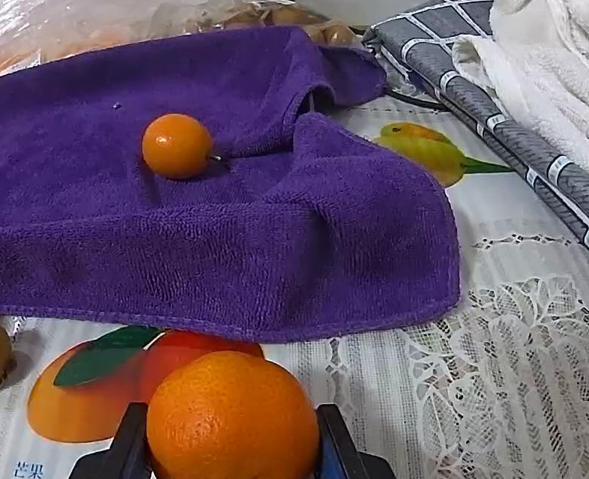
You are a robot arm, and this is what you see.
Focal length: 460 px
The surface at [442, 67] is at a depth of 0.238 metres.
The surface at [210, 239] is at a depth of 0.141 metres.
The surface at [110, 279] is at a depth of 0.149 metres.
The surface at [319, 389] is at a depth of 0.134 metres.
The surface at [438, 184] is at a depth of 0.157 metres.
